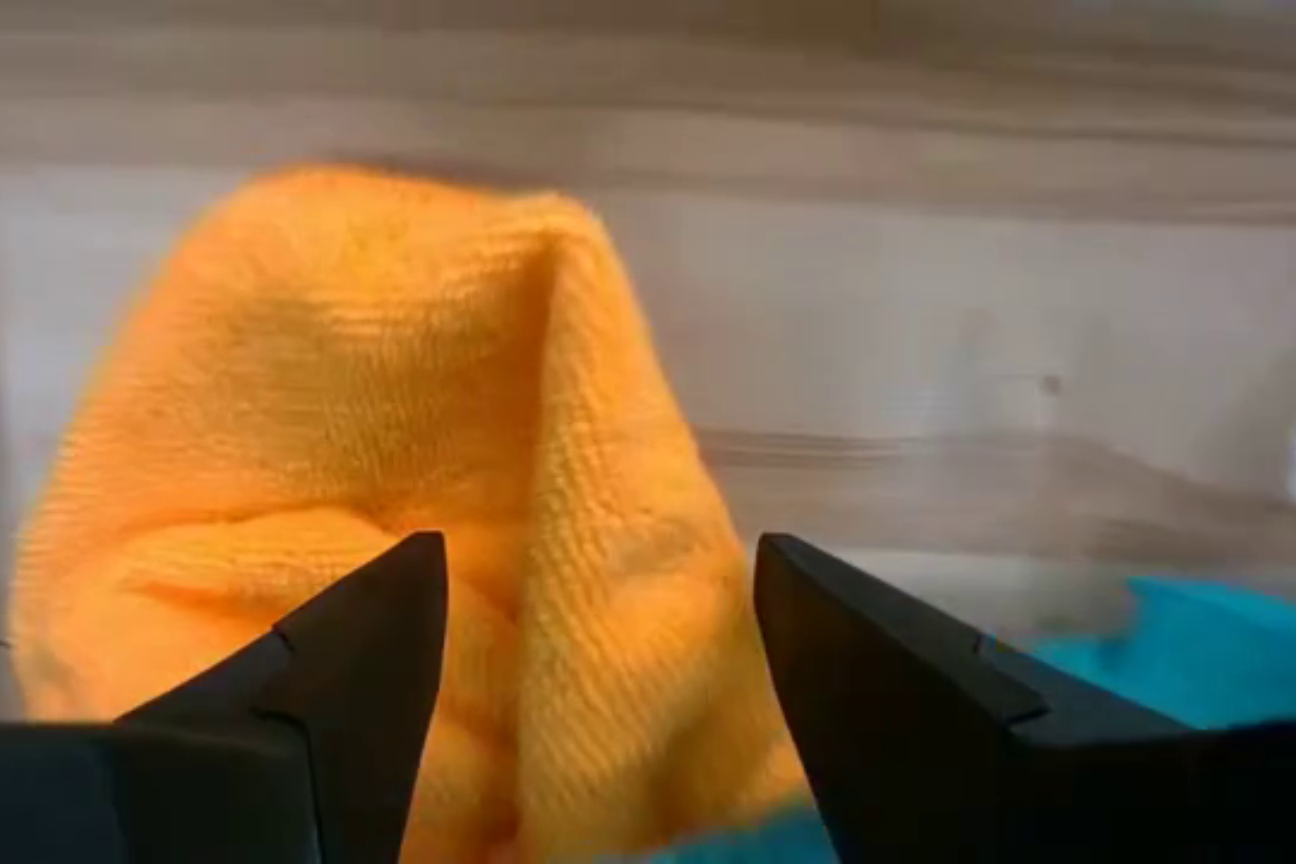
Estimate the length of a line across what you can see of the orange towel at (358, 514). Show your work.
Physical size: about 11.3 cm
Edge pixels: (32, 514), (728, 514)
Size in the image = 728 - 32 = 696 px
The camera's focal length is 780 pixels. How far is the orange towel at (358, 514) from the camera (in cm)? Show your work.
Distance from the camera = focal length * physical size / size in the image = 780 * 11.3 / 696 = 12.7 cm
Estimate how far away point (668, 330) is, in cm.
13.4
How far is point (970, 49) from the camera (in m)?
0.122
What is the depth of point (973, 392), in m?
0.136
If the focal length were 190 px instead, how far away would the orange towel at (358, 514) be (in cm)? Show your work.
Distance from the camera = focal length * physical size / size in the image = 190 * 11.3 / 696 = 3.1 cm
